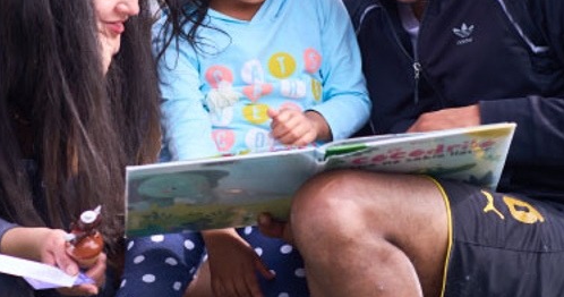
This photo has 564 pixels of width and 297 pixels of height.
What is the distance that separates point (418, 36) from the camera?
211 inches

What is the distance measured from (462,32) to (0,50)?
0.81 meters

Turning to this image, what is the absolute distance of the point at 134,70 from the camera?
5279 millimetres

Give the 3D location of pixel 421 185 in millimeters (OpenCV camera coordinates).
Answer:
(223, 59, 4880)

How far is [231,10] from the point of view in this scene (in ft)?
18.7

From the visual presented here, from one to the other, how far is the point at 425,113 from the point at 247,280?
1.38 ft

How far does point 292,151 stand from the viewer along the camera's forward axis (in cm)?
457

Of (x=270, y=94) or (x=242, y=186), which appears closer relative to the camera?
(x=242, y=186)

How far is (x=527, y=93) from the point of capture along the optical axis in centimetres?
518

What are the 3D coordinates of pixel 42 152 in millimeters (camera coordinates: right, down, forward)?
(-397, 7, 5044)

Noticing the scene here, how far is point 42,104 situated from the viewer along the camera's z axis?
497 centimetres

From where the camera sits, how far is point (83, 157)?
16.4 ft

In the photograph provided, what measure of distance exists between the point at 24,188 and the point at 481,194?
749 mm

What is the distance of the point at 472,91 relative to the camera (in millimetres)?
5223

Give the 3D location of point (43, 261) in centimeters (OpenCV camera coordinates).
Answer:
(-36, 17, 466)

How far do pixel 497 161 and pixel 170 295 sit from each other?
0.61 meters

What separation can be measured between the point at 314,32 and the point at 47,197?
0.76m

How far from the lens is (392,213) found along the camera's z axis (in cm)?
478

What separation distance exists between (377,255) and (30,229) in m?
0.54

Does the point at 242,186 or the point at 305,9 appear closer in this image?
the point at 242,186
